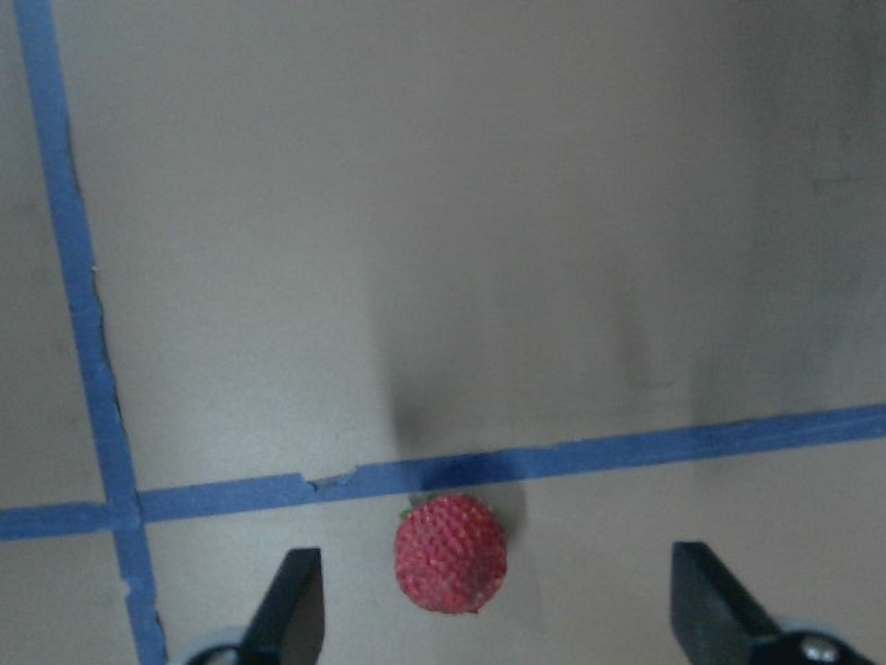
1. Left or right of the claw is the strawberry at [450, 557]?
left
